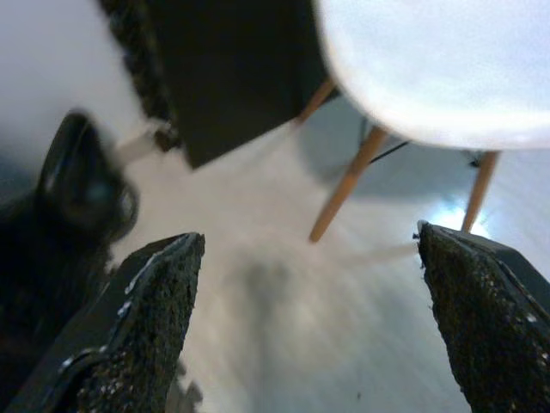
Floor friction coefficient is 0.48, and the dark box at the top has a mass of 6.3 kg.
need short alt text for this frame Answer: Blurry view of floor and furniture legs
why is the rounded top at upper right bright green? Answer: It isn't green, the rounded top is white.
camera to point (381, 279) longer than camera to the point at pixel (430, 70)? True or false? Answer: True
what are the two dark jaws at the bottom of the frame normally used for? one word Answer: Gripping
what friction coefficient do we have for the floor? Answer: The floor's friction coefficient is 0.48.
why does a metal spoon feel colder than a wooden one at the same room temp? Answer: Metal conducts heat away from your hand faster than wood does.
